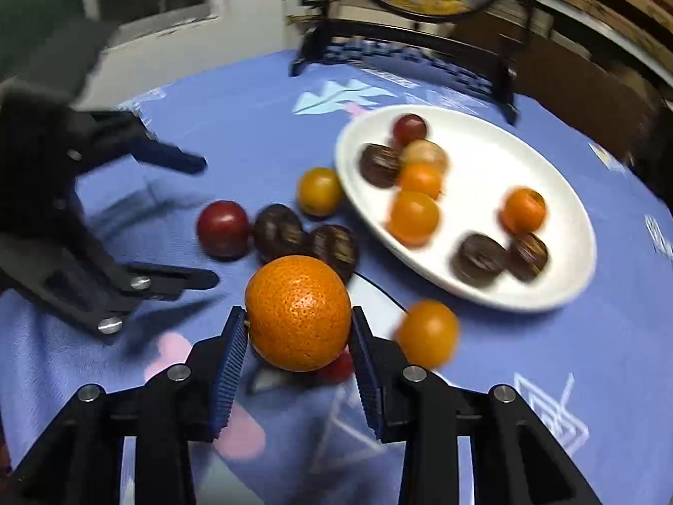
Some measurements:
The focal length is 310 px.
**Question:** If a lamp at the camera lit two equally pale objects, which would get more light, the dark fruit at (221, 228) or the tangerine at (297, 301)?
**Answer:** the tangerine

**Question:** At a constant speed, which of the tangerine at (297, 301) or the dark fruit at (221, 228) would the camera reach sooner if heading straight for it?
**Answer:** the tangerine

